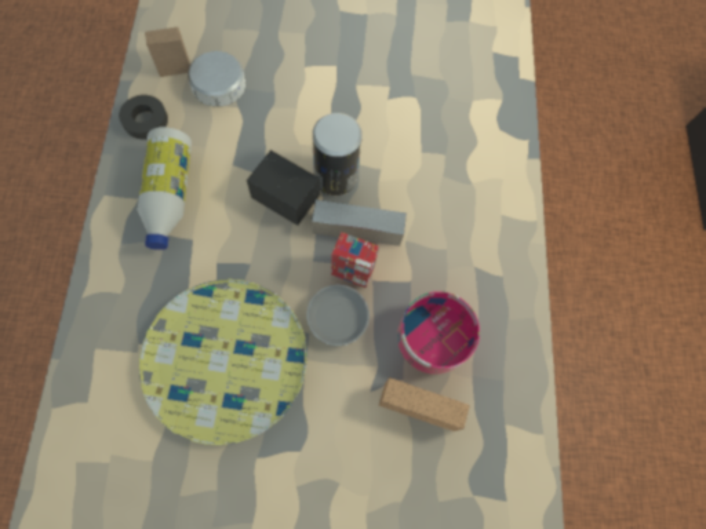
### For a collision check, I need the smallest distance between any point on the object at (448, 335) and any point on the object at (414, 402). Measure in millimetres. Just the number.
30

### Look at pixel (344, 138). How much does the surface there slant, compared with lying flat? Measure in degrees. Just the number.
0

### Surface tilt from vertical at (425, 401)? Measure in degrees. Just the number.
90

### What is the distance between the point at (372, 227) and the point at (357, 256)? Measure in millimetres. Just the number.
73

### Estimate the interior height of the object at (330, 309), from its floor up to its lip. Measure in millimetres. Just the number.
16

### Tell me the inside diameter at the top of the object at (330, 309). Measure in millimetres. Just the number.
80

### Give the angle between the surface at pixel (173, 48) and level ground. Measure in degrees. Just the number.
90

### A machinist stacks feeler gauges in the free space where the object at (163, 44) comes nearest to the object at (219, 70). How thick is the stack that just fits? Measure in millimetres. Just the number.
9

